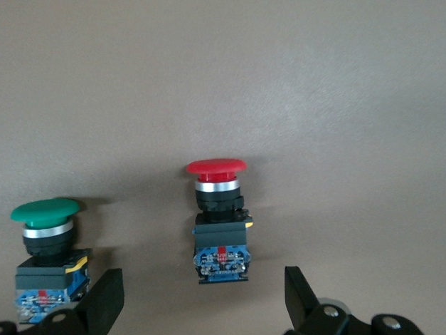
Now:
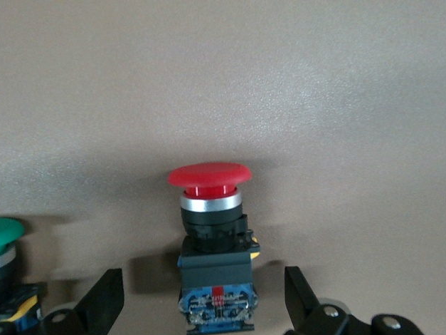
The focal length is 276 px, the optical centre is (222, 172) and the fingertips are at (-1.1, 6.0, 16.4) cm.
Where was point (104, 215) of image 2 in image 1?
[136, 198]
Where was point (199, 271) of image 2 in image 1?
[208, 235]
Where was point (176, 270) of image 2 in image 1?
[192, 237]
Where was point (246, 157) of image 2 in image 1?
[244, 155]
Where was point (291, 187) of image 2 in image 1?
[279, 178]
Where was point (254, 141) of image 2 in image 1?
[250, 143]
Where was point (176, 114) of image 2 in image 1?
[191, 122]
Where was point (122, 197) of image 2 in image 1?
[151, 184]
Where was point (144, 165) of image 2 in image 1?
[167, 160]
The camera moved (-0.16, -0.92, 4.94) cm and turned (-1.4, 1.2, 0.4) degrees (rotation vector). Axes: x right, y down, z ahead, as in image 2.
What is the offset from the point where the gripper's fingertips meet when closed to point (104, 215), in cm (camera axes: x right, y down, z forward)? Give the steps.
Match in image 1: (136, 198)
Lens distortion: small
Corrected for the turn = (136, 198) rotated by (1.4, -1.2, -0.4) degrees = (130, 192)
Disparity in x = 130 - 104 = 26 px
Pixels from centre = 130 - 222 = -92 px
Depth = (focal length · move right - pixels from centre · move ahead) / disparity = (276 · (-0.16) - (-92) · 4.94) / 26 = (-44.16 - (-454.48)) / 26 = 410.32 / 26 = 15.8 cm
Right of the camera = (x - centre x) · depth / focal length = (104 - 222) · 15.8 / 276 = -6.8 cm
Down from the camera = (y - centre y) · depth / focal length = (215 - 172) · 15.8 / 276 = 2.5 cm
Offset = (right, down, depth) - fingertips = (-6.8, 2.5, 15.8) - (-1.1, 6.0, 16.4) = (-5.7, -3.5, -0.6) cm
Would the fingertips close on that exact spot? no
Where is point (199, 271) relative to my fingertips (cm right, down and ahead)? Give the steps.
Match in image 1: (208, 235)
Lens distortion: small
Corrected for the turn = (208, 235) rotated by (1.4, -1.2, -0.4) degrees = (203, 228)
Disparity in y = 228 - 271 = -43 px
Pixels from centre = 228 - 172 = 56 px
Depth = (focal length · move down - pixels from centre · move ahead) / disparity = (276 · (-0.92) - 56 · 4.94) / (-43) = (-253.92 - 276.64) / (-43) = -530.56 / (-43) = 12.3 cm
Right of the camera = (x - centre x) · depth / focal length = (199 - 222) · 12.3 / 276 = -1.0 cm
Down from the camera = (y - centre y) · depth / focal length = (271 - 172) · 12.3 / 276 = 4.4 cm
Offset = (right, down, depth) - fingertips = (-1.0, 4.4, 12.3) - (-1.1, 6.0, 16.4) = (0.1, -1.6, -4.1) cm
Would the fingertips close on that exact spot? no
